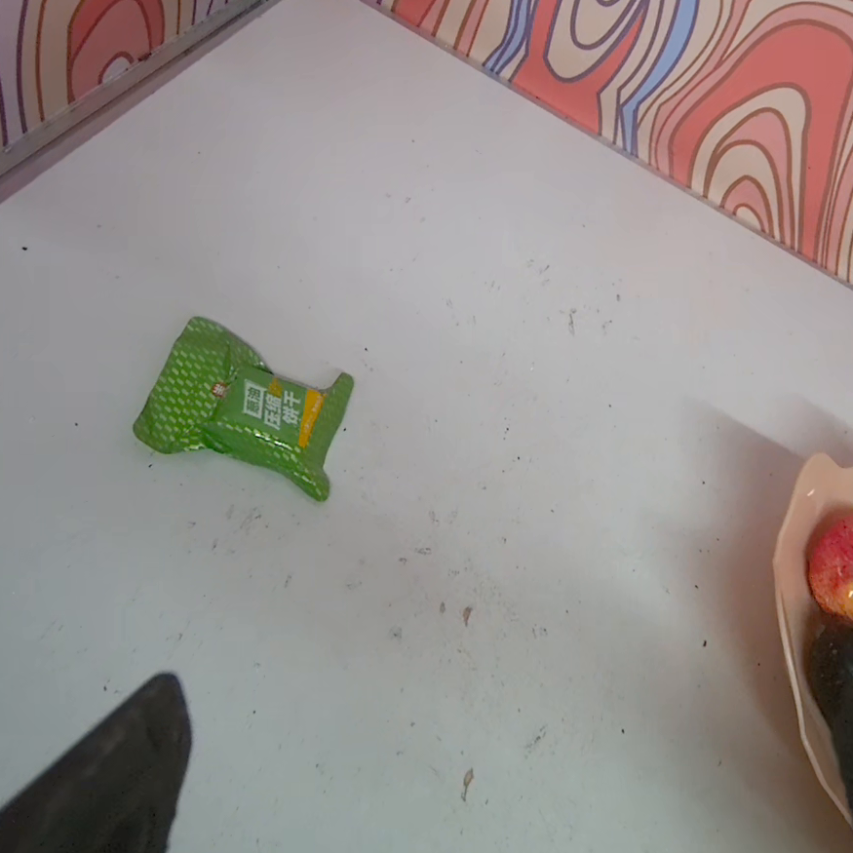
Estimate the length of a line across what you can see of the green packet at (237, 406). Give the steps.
Physical span: about 8.5 cm
Edge pixels: (160, 375), (329, 443)
Span in the image = sqrt((329 - 160)^2 + (443 - 375)^2) = 182 px
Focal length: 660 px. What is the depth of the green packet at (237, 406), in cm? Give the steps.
Depth = focal length * physical span / span in the image = 660 * 8.5 / 182 = 30.8 cm
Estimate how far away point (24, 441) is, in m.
0.29
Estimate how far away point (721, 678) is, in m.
0.34
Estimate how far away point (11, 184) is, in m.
0.36
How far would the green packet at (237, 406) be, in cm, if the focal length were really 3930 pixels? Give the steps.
Depth = focal length * physical span / span in the image = 3930 * 8.5 / 182 = 183.5 cm
